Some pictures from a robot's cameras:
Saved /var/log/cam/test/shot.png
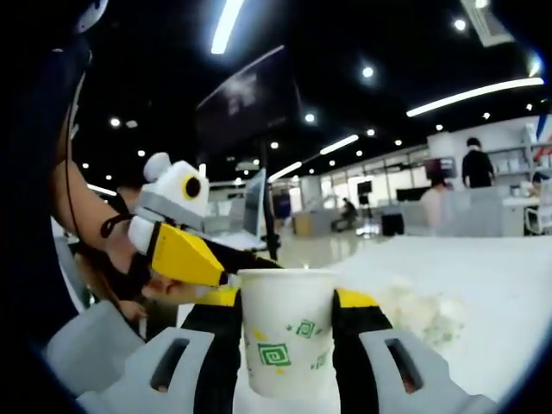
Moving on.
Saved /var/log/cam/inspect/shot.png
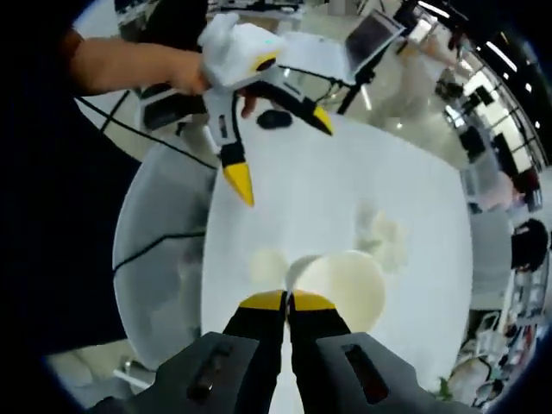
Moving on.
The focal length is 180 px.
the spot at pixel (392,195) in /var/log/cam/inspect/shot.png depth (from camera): 19.7 in
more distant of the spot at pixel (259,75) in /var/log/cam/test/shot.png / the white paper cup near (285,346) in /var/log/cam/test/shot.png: the spot at pixel (259,75) in /var/log/cam/test/shot.png
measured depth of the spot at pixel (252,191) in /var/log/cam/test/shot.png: 28.7 in
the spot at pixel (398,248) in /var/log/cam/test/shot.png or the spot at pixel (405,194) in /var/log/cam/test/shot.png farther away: the spot at pixel (405,194) in /var/log/cam/test/shot.png
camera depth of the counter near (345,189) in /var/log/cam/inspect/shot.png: 18.5 in
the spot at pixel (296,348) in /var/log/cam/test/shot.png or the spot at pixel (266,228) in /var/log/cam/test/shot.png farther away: the spot at pixel (266,228) in /var/log/cam/test/shot.png
